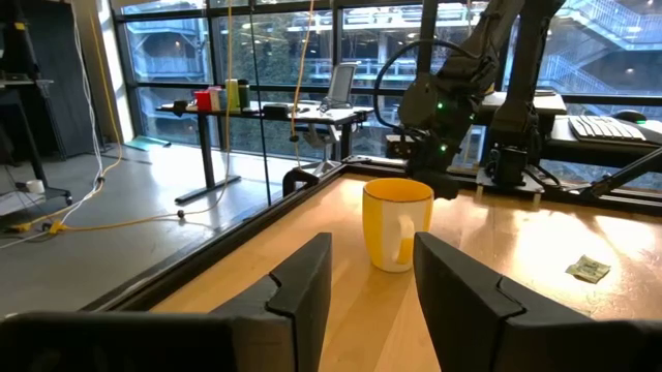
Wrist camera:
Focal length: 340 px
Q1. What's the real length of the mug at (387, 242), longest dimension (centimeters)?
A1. 12.1 centimeters

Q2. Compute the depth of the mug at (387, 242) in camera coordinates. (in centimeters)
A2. 40.0 centimeters

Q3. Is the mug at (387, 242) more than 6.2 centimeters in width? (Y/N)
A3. Y

